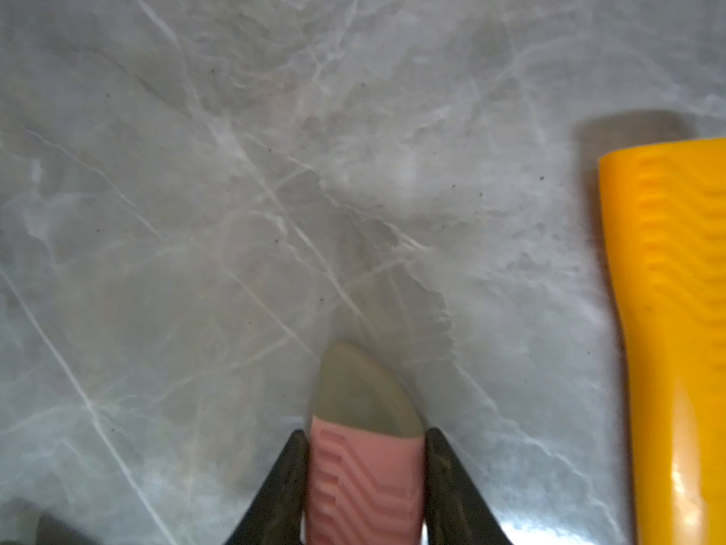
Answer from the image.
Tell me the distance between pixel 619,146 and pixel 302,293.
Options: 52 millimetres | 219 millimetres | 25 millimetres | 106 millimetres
106 millimetres
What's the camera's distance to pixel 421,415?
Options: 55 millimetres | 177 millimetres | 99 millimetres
99 millimetres
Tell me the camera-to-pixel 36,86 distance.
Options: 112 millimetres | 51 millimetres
112 millimetres
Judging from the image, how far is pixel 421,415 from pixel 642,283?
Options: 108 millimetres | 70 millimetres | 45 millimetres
70 millimetres
